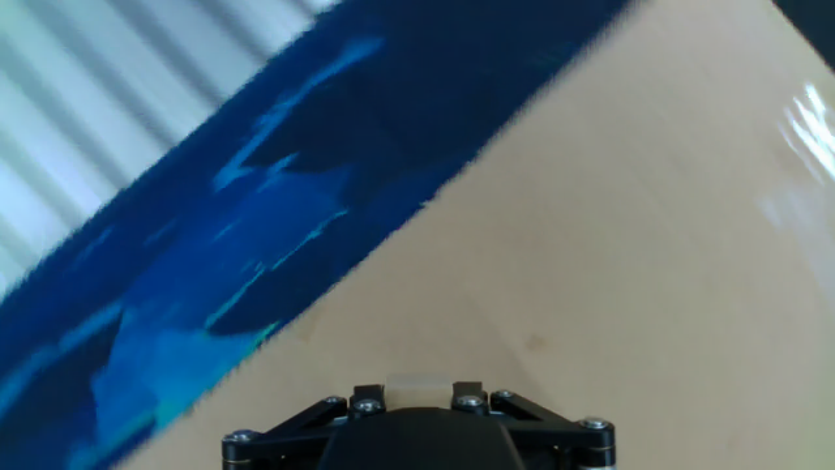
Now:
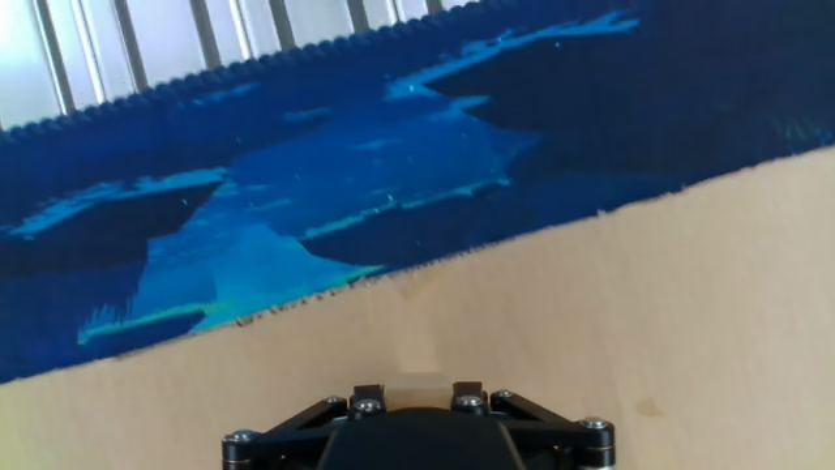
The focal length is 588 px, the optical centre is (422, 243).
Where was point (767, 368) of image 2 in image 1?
[639, 326]
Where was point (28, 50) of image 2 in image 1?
out of view
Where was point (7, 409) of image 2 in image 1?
out of view
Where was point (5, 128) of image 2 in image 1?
out of view
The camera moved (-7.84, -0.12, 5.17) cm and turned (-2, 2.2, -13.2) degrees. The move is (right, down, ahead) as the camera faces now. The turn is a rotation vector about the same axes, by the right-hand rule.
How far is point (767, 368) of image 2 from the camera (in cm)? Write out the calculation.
Match in image 1: (639, 326)
Lens distortion: small
Corrected for the turn = (639, 326) rotated by (2, -2.2, 13.2) degrees = (591, 348)
Disparity in x = 591 - 767 = -176 px
Pixels from centre = 591 - 422 = 169 px
Depth = (focal length * move right - pixels from centre * move ahead) / disparity = (588 * (-7.84) - 169 * 5.17) / (-176) = (-4609.92 - 873.73) / (-176) = -5483.65 / (-176) = 31.2 cm
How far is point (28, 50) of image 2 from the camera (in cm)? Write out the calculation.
Match in image 1: out of view, so can't triangulate
Estimated depth: about 30.4 cm
